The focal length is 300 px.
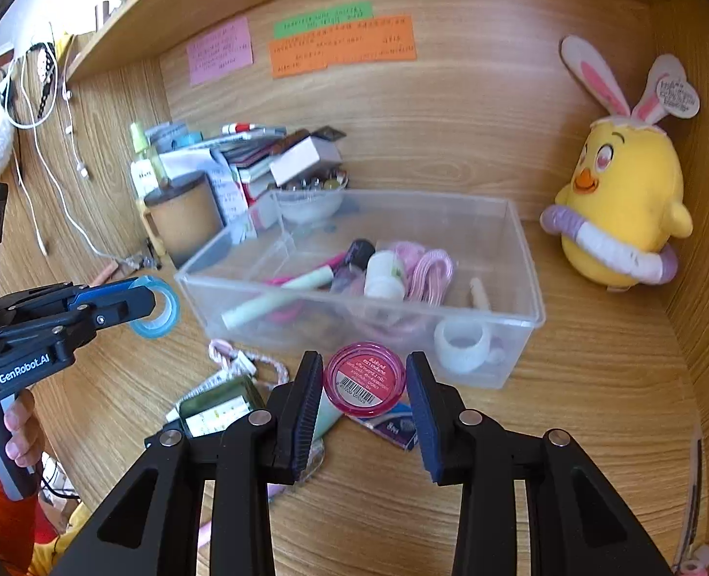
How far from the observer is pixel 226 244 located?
260 mm

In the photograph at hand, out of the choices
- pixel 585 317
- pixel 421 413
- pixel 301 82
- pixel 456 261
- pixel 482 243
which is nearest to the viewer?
pixel 421 413

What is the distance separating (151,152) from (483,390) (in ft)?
1.552

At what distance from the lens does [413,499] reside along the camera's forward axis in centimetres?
13.9

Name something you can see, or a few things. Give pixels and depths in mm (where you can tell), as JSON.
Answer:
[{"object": "white bottle", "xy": [385, 274], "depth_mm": 207}, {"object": "white tape ring", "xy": [463, 344]}, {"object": "clear plastic bin", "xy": [523, 257]}, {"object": "yellow chick plush", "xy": [621, 208]}, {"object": "pale green marker", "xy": [275, 298], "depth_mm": 186}, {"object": "small pink jar", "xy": [365, 378], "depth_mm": 125}]

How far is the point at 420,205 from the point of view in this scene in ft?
0.912

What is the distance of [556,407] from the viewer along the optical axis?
162 mm

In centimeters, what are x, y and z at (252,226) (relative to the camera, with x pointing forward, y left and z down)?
(29.6, 10.6, -6.3)

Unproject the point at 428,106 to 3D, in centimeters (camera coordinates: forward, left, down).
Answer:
(31.8, -9.1, -22.7)

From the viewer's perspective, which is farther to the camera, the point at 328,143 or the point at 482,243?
the point at 328,143

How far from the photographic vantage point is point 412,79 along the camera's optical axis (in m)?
0.302

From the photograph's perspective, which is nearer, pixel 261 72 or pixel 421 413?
pixel 421 413

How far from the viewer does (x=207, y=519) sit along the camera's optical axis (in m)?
0.130

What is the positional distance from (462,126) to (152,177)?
41.8 centimetres

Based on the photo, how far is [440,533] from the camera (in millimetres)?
119

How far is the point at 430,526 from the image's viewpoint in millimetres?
124

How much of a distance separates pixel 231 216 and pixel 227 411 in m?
0.313

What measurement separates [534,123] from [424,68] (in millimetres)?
151
